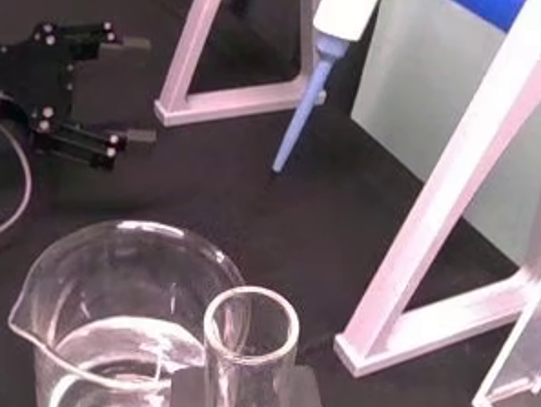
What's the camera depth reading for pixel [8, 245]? Around 47.4 centimeters.
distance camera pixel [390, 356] Around 45.1 centimeters.
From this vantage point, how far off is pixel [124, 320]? Around 37.0 centimeters.
